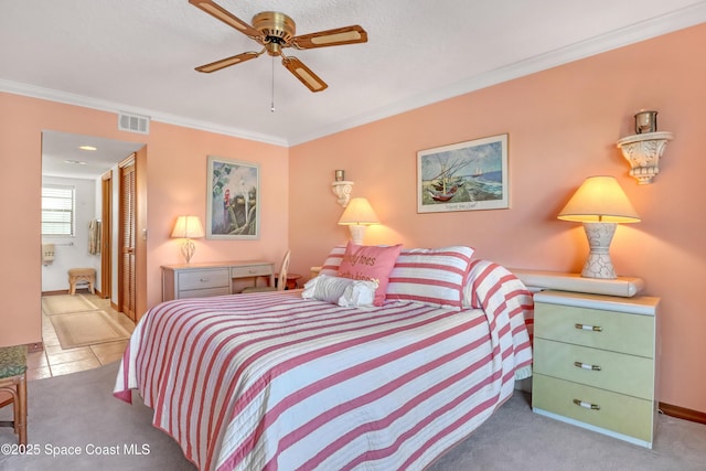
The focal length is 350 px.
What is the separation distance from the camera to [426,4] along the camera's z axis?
208 centimetres

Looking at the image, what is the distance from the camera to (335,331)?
1616 millimetres

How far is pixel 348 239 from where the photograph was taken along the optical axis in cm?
424

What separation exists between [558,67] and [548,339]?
1.97m

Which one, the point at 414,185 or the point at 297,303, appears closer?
the point at 297,303

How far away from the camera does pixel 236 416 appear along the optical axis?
3.66 ft

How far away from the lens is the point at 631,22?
2.26m

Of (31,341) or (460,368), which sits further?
(31,341)

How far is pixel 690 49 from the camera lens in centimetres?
215

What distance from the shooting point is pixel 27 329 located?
337cm

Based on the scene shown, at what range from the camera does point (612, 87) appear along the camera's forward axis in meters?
2.41

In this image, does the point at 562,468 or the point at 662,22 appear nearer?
the point at 562,468

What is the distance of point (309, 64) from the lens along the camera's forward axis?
2.80 m

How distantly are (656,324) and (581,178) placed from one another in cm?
107

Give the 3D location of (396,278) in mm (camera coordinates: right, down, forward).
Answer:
(308, 304, 2496)

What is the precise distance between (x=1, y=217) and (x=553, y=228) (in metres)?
4.75

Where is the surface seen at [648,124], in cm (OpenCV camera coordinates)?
(182, -69, 218)

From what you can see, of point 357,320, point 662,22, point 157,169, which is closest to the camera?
point 357,320

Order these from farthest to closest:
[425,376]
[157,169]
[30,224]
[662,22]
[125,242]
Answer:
[125,242] > [157,169] > [30,224] > [662,22] > [425,376]

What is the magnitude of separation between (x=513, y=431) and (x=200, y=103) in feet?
12.7

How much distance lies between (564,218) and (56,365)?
14.0ft

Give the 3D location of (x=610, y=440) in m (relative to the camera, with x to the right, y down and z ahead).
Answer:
(1.44, 1.14, 1.97)

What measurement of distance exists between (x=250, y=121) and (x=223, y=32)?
1.94 m
